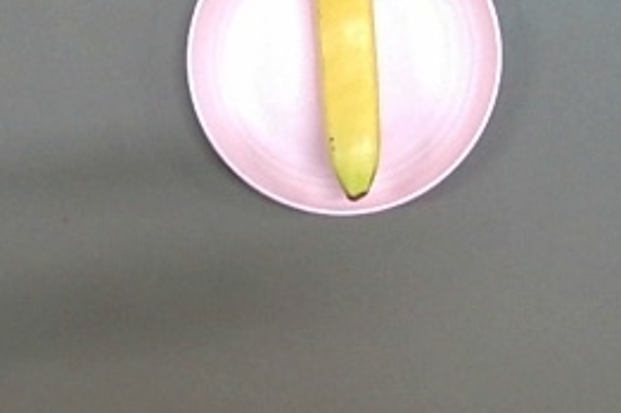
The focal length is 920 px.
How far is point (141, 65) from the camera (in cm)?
60.5
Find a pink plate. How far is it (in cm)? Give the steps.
Pixel: (252, 72)
Opposite edges: (188, 71), (502, 48)
Size in pixels = √((502 − 188)² + (71 − 48)²) = 315 px
Physical size ≈ 19.8 cm
Depth = focal length × physical size / size in pixels = 920 × 19.8 / 315 = 57.8 cm
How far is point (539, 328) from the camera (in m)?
0.61
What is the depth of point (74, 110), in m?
0.61
